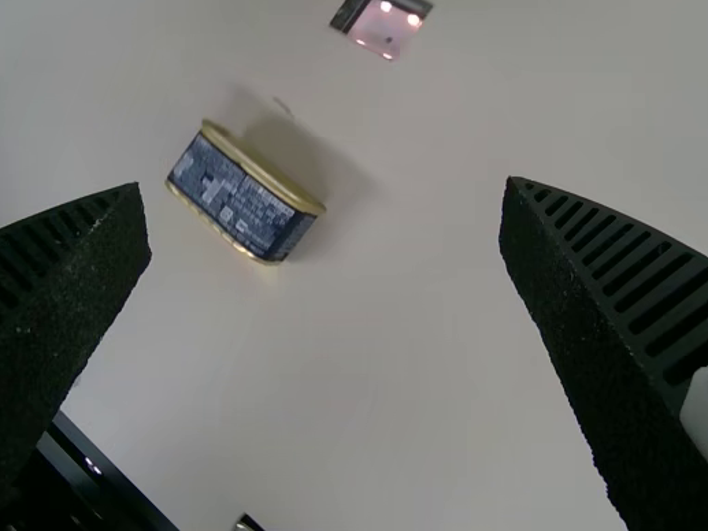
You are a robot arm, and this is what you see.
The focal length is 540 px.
How far back from the lens is the can?
13.5 in
how long the can is?
3.7 in
How wide is the can from the gripper's point of view?
2.1 in
